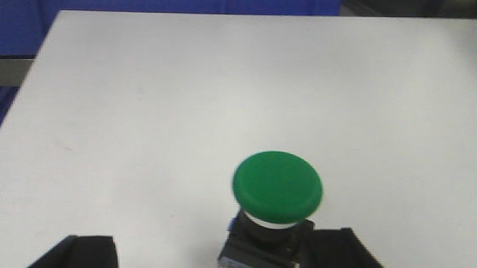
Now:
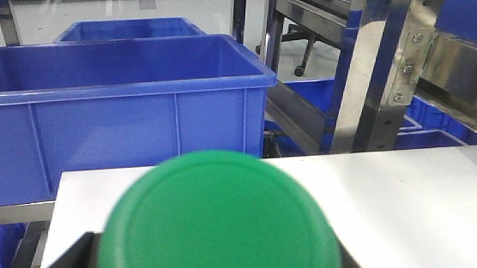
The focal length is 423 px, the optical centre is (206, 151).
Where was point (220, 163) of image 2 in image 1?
moved
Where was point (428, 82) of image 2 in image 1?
out of view
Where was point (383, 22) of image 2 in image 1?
out of view
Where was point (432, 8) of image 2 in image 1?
out of view
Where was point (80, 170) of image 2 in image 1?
[82, 10]
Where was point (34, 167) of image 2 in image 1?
[21, 2]
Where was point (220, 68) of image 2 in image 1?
out of view
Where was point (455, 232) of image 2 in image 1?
out of view
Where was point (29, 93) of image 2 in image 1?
out of view
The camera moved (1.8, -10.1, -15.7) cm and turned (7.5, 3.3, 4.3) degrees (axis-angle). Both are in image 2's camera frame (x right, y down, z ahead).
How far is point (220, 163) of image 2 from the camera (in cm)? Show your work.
In image 1: it moved, so can't triangulate
Depth ≈ 9.1 cm
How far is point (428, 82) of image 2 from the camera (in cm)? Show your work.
In image 1: out of view, so can't triangulate
Depth ≈ 64.1 cm
